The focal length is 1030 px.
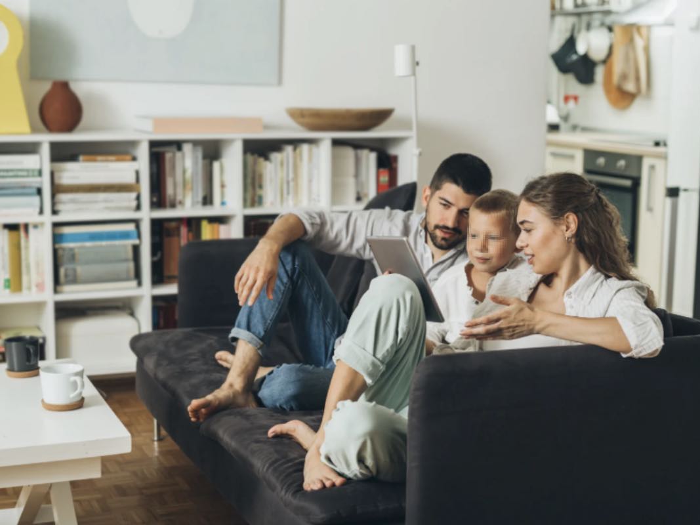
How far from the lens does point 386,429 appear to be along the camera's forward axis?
2012 mm

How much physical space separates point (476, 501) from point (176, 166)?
7.95ft

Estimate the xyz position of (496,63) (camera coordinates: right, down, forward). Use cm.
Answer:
(67, -90, 469)

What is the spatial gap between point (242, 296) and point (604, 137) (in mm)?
4041

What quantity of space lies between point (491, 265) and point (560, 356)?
0.56 meters

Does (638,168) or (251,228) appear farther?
(638,168)

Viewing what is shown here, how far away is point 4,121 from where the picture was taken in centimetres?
370

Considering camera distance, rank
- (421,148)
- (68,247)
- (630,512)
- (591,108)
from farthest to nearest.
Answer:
(591,108), (421,148), (68,247), (630,512)

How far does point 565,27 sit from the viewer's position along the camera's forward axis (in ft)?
22.4

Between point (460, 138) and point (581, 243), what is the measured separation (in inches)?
103

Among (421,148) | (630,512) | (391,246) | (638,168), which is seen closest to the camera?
(630,512)

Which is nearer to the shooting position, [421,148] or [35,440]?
[35,440]

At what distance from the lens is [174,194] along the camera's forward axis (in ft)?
13.2

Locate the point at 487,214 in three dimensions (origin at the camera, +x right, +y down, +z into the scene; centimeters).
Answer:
(32, -11, 241)

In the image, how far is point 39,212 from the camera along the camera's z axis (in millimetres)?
3760

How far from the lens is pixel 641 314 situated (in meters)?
1.96

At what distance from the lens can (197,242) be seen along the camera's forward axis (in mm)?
3229

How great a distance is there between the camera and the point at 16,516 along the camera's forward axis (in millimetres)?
2560

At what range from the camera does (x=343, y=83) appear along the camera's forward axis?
438 cm

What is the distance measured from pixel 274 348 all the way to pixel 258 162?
46.4 inches

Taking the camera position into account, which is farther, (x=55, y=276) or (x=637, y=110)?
(x=637, y=110)

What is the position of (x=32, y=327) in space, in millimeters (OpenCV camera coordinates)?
(-1232, 253, 4014)

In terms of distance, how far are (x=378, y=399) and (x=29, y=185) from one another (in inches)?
78.3
